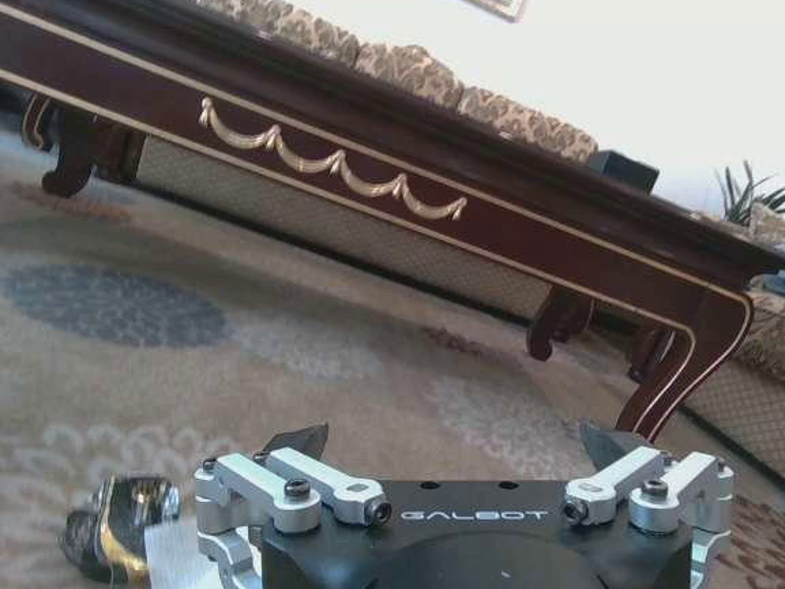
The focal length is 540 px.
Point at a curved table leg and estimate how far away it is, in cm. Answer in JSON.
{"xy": [701, 348], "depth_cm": 104.2}
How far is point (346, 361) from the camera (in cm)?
108.9
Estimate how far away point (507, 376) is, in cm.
142.3
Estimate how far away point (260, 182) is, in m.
1.941
